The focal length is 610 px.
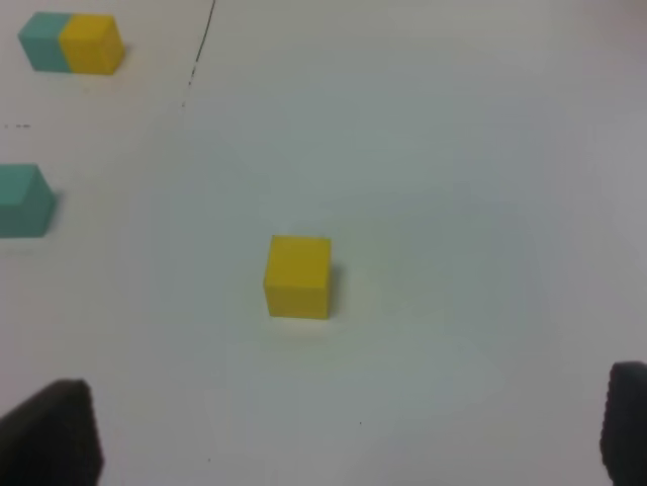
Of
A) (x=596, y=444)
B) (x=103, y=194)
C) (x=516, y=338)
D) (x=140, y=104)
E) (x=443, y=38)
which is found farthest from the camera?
(x=443, y=38)

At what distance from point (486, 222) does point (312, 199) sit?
13.1 centimetres

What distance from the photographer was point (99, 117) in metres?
0.535

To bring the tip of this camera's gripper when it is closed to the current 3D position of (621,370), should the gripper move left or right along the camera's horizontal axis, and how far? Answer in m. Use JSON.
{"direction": "right", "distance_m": 0.051}

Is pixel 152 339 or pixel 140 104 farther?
pixel 140 104

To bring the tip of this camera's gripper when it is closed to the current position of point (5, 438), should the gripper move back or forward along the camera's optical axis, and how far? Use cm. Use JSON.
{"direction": "back", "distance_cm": 2.7}

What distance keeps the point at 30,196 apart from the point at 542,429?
0.371 m

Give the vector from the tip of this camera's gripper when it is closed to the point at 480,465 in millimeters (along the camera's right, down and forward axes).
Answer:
(84, 93, 225)

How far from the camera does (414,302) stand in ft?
1.355

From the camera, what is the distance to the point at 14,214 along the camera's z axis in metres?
0.437

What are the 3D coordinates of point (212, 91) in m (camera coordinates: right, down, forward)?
(-0.102, -0.137, 0.557)

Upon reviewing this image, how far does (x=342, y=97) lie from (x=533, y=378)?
0.969 ft

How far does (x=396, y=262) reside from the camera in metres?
0.434

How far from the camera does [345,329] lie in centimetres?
40.0

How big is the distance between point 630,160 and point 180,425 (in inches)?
15.51

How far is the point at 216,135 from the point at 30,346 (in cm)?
22.3

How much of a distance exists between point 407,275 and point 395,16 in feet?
1.072

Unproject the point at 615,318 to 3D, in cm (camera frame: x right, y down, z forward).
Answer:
(18.8, 4.8, 40.4)

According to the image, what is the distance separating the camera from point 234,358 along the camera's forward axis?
0.388 metres

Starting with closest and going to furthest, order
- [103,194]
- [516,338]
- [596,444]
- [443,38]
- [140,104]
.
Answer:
[596,444] < [516,338] < [103,194] < [140,104] < [443,38]

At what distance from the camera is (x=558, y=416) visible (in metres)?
0.362

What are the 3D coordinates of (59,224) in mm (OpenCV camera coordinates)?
(-197, -14, 459)

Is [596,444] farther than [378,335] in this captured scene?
No

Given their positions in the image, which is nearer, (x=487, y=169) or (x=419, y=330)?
(x=419, y=330)

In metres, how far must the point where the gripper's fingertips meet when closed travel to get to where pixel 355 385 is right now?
0.262

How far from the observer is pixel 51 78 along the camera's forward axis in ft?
1.874

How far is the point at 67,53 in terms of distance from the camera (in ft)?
1.833
